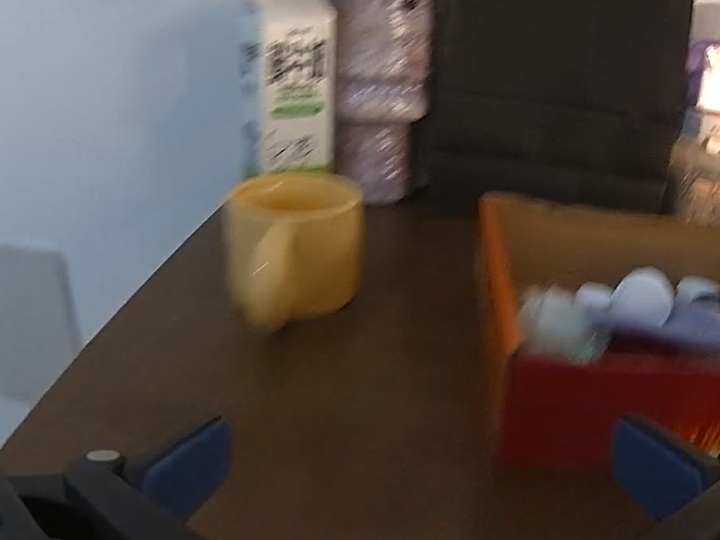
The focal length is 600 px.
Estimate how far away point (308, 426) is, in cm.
31.3
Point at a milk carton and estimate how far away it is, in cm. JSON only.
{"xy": [287, 50], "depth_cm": 51.9}
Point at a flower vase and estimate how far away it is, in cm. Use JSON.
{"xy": [385, 14], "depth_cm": 54.7}
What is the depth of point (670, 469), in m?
0.11
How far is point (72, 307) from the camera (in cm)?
85.7
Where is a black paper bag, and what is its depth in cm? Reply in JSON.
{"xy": [562, 39], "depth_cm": 56.0}
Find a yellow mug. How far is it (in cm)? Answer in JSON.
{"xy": [291, 227], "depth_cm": 37.7}
